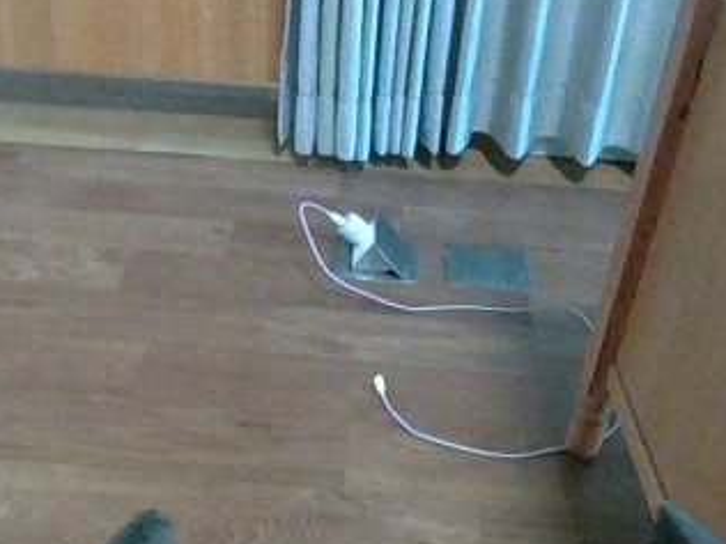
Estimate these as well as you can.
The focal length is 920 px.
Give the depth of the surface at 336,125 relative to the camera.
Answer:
~156.9 cm
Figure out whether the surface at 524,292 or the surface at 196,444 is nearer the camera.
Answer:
the surface at 196,444
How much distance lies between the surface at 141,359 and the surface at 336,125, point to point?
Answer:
~64.4 cm
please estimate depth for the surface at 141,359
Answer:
~107.2 cm
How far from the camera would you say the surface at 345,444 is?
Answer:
~97.5 cm
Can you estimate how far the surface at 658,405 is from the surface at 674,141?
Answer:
~21.7 cm
